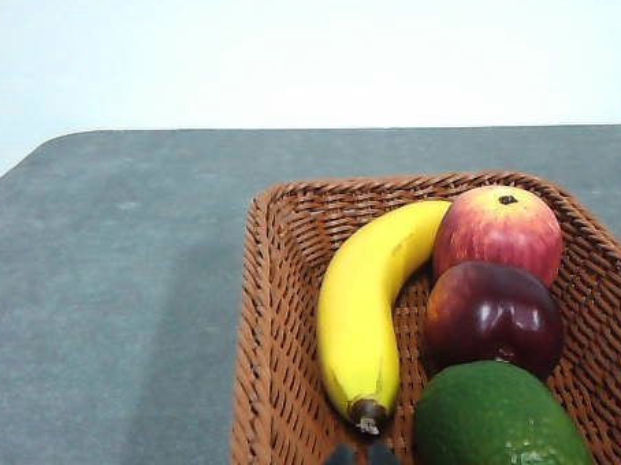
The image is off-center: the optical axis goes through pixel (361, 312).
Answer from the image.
1. camera frame (x right, y down, z forward): where is the red-orange apple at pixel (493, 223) relative to the fingertip point, in cm?
[6.7, -7.6, 20.0]
2. x, y, z in cm of the banana relative to the camera (x right, y down, z forward)?
[0.4, -2.2, 32.9]
